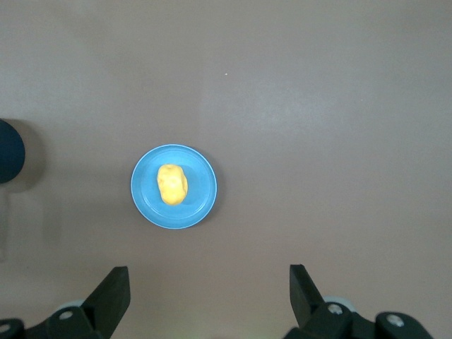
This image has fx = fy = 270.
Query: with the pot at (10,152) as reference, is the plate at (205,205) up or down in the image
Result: down
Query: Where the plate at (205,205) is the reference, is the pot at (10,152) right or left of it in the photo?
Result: left
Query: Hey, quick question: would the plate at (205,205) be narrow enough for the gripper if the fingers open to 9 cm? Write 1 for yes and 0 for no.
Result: 0
